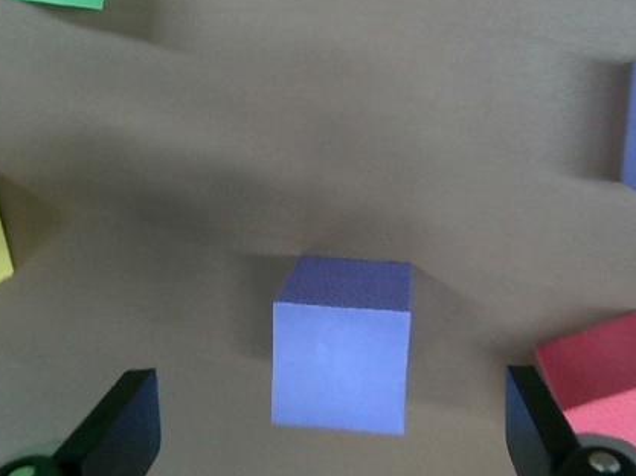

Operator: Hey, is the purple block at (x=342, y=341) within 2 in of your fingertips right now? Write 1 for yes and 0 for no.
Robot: 0
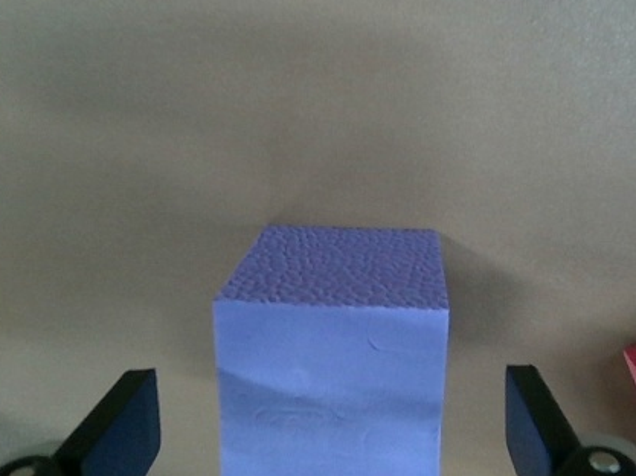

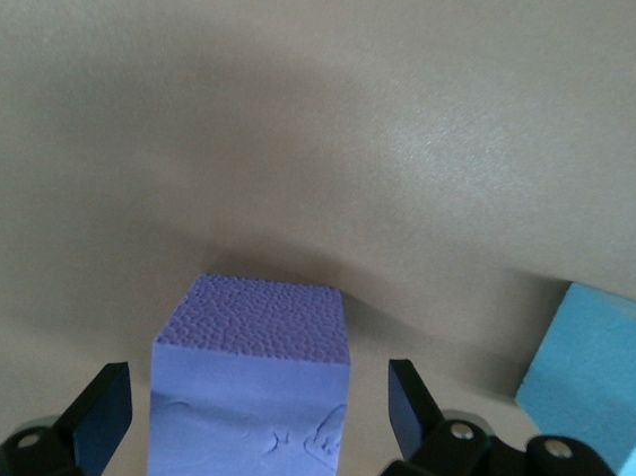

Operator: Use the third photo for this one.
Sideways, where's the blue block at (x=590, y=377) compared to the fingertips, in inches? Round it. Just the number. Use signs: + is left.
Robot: -5
